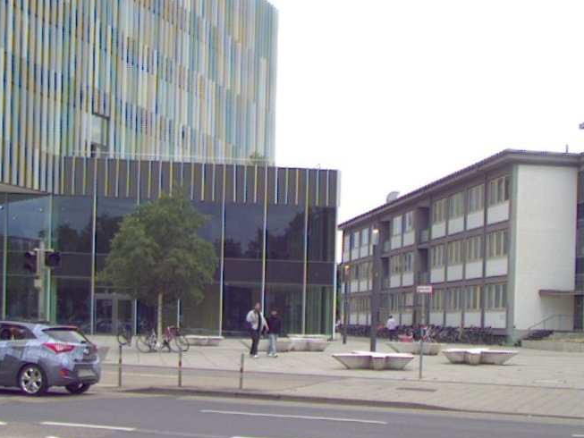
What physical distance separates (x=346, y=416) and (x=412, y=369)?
1095cm

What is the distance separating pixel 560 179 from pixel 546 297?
6.87 metres

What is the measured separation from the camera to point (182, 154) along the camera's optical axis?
6442 cm

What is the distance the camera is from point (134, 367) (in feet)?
79.1

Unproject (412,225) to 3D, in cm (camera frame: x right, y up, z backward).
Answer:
(971, -66, -7299)

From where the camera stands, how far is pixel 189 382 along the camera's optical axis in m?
20.2

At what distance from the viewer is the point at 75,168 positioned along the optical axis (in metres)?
51.3

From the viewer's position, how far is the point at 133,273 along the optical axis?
32.2 meters

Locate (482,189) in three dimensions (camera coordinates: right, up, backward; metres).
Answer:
(12.41, 1.69, -59.52)

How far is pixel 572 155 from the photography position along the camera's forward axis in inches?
2150

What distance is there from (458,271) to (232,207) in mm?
18427

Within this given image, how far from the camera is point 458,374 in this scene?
23.1 m

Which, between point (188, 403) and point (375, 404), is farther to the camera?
point (375, 404)

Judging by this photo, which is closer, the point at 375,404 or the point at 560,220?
the point at 375,404

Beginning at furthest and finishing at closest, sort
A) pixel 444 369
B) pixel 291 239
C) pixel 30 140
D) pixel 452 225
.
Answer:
1. pixel 452 225
2. pixel 291 239
3. pixel 30 140
4. pixel 444 369

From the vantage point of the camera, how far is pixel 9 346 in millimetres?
17102

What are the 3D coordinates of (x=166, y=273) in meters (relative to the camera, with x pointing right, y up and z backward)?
(-4.41, -1.83, -31.03)

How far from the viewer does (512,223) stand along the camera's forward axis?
178 feet

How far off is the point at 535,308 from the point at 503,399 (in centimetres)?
3706

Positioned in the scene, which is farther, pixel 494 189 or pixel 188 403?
pixel 494 189

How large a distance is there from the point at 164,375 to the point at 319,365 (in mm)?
5437

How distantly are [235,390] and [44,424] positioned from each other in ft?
24.2

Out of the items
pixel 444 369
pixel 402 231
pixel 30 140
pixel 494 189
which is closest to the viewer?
pixel 444 369
